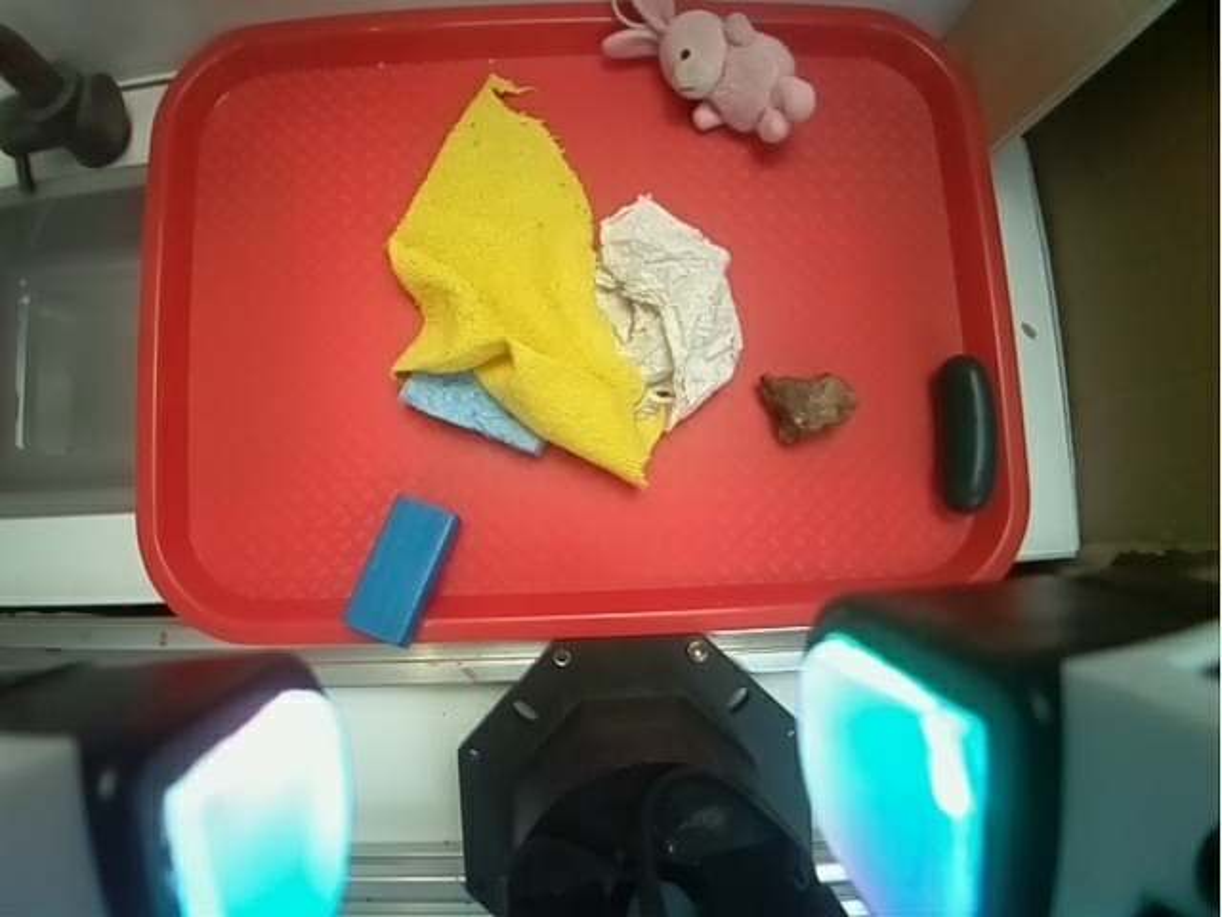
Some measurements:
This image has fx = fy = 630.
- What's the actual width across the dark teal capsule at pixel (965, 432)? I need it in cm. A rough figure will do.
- roughly 3 cm
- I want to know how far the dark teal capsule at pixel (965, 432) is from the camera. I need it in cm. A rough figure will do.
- roughly 29 cm
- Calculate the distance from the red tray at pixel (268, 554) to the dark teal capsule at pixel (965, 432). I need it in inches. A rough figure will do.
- roughly 13 in
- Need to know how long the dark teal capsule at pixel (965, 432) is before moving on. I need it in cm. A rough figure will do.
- roughly 7 cm
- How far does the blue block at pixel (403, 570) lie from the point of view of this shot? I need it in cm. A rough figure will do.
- roughly 28 cm
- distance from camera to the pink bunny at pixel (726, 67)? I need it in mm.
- roughly 296 mm
